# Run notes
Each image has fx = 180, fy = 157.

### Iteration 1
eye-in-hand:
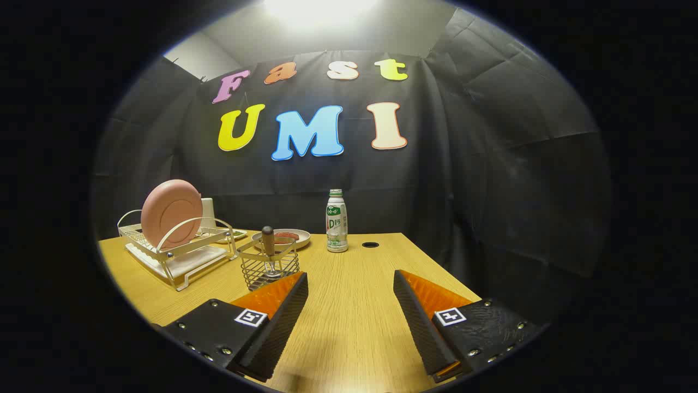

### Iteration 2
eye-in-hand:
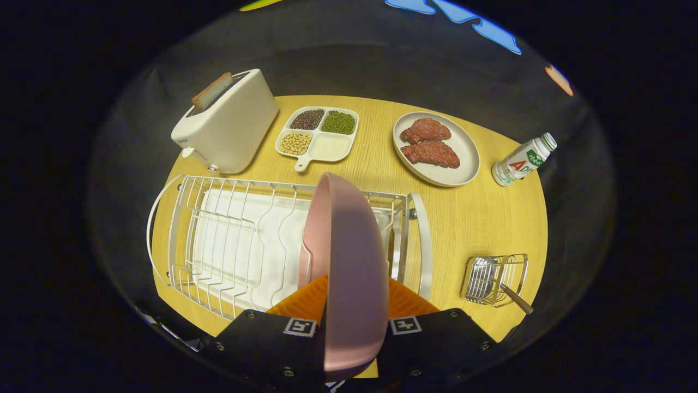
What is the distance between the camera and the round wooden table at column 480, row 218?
Maybe 28.9 centimetres.
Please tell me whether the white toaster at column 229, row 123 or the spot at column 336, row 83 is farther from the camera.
The spot at column 336, row 83.
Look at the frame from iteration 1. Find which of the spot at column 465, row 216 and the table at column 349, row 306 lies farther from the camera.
I think the spot at column 465, row 216.
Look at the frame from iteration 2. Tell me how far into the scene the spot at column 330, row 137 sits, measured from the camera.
It's roughly 32.7 centimetres from the lens.
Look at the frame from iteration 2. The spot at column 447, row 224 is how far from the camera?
Maybe 28.5 centimetres.
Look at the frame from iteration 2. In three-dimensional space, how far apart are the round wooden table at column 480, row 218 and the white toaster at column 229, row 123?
Best guess: 50.1 centimetres.
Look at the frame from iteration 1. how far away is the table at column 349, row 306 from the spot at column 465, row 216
Somewhere around 61.2 centimetres.
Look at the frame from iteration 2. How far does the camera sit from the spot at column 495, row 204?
30.2 centimetres, roughly.
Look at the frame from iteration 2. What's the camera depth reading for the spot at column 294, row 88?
That's 40.7 centimetres.
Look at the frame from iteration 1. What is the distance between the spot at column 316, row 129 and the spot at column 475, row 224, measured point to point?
Approximately 83.2 centimetres.
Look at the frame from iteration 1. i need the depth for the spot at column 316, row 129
I'd say 76.7 centimetres.
